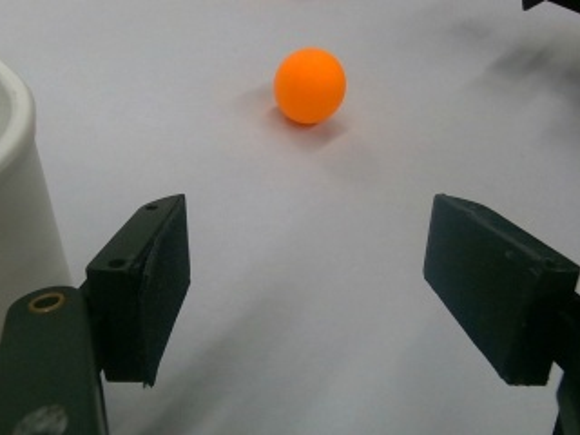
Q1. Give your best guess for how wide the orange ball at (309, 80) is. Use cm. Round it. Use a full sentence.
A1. The orange ball at (309, 80) has a width of 4 cm.

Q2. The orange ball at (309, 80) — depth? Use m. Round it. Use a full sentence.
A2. Seen from the camera, the orange ball at (309, 80) lies at a depth of 0.21 m.

